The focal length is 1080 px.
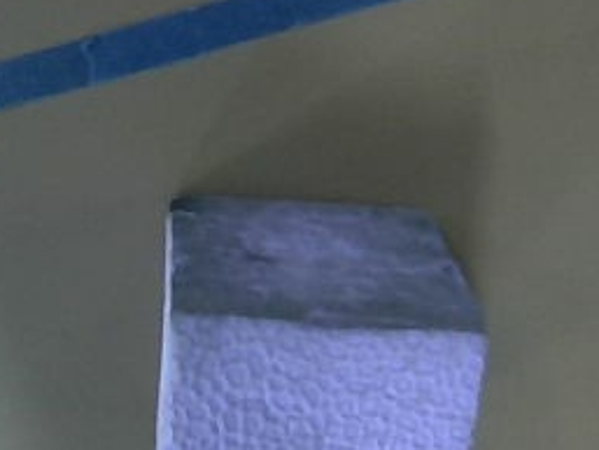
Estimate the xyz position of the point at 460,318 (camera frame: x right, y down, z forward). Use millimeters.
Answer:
(29, 17, 194)

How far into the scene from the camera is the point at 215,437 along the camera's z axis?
0.190 meters

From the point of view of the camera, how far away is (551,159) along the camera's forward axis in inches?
9.63

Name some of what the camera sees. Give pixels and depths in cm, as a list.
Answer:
- purple block (318, 423): 19.2 cm

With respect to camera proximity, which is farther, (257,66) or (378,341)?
(257,66)

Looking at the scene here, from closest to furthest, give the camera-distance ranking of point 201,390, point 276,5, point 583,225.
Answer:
point 201,390 < point 276,5 < point 583,225

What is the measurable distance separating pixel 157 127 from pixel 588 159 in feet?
0.320

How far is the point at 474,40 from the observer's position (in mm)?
234

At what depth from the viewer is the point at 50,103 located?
230 mm

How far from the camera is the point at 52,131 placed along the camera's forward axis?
232 mm

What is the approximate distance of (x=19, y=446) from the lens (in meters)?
0.256

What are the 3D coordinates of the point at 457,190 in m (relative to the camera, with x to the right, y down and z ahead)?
(0.036, -0.008, 0.245)

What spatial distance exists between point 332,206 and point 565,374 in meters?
0.075

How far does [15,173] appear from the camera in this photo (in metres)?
0.234

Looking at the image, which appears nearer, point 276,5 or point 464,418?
point 464,418

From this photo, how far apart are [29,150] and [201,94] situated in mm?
39

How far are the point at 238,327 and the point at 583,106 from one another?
10.3 cm

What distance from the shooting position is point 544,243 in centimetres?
25.1
